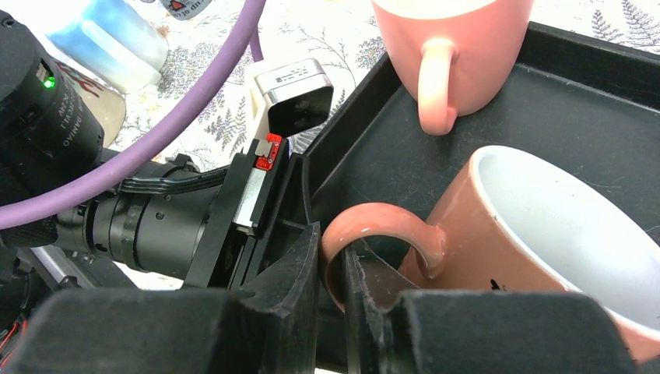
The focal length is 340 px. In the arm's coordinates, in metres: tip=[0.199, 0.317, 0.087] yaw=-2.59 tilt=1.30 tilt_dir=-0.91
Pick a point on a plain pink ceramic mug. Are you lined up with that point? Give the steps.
Plain pink ceramic mug: pixel (467, 54)
Where the gripper would land if lowered vertically: (379, 265)
Offset right in the image: about 0.069 m
Offset up in the image: about 0.084 m
Image right, in the arm's axes = (cos(yaw), sin(yaw)) = (cos(-2.59), sin(-2.59)) = (-0.852, -0.524)
Image up, in the arm's axes = (-sin(yaw), cos(yaw)) = (0.524, -0.852)
Move = offset right * image right + offset up * image up = 0.069 * (-0.852, -0.524) + 0.084 * (0.524, -0.852) = (-0.015, -0.108) m
Target = tip + move = (0.199, 0.317) + (-0.015, -0.108) = (0.184, 0.209) m
Length of the move = sqrt((-0.015)^2 + (-0.108)^2) = 0.109 m
Lined up (within 0.02 m)? 0.109 >= 0.02, so no
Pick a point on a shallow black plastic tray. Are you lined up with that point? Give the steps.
Shallow black plastic tray: pixel (591, 101)
Where the gripper would land if lowered vertically: (379, 265)
Offset right in the image: about 0.142 m
Offset up in the image: about 0.091 m
Image right, in the arm's axes = (cos(yaw), sin(yaw)) = (cos(-2.59), sin(-2.59)) = (-0.852, -0.524)
Image up, in the arm's axes = (-sin(yaw), cos(yaw)) = (0.524, -0.852)
Move = offset right * image right + offset up * image up = 0.142 * (-0.852, -0.524) + 0.091 * (0.524, -0.852) = (-0.073, -0.152) m
Target = tip + move = (0.199, 0.317) + (-0.073, -0.152) = (0.126, 0.165) m
Length of the move = sqrt((-0.073)^2 + (-0.152)^2) = 0.169 m
Lined up (within 0.02 m)? 0.169 >= 0.02, so no
